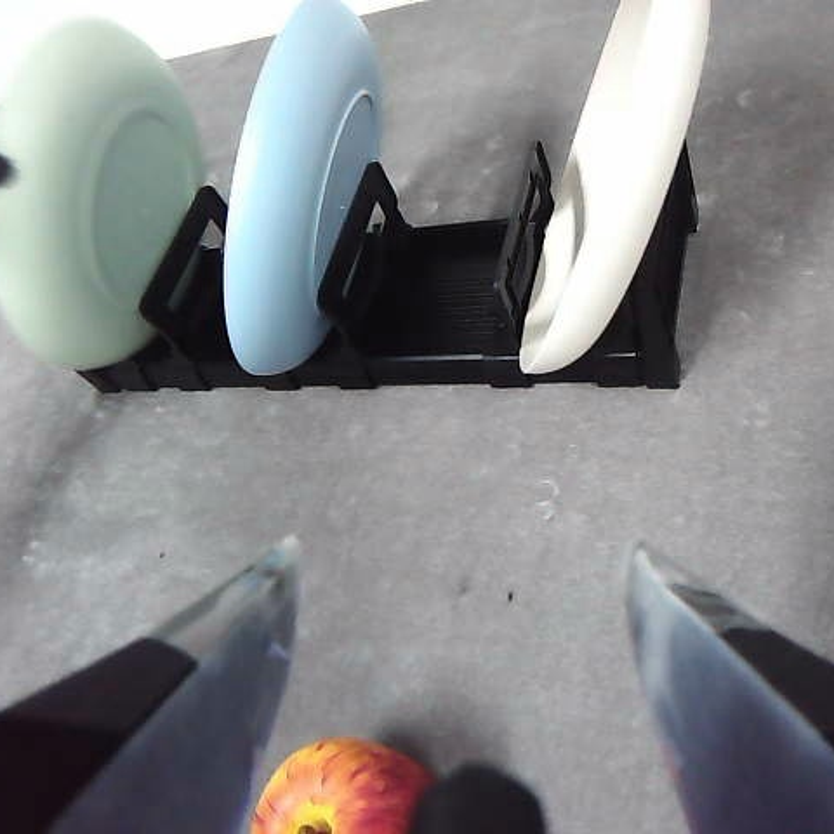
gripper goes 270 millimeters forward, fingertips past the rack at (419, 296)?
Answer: nope
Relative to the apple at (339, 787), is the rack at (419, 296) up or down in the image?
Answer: up
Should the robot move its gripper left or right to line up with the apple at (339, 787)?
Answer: left
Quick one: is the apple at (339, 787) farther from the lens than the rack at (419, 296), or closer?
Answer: closer
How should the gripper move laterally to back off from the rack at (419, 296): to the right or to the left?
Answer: right
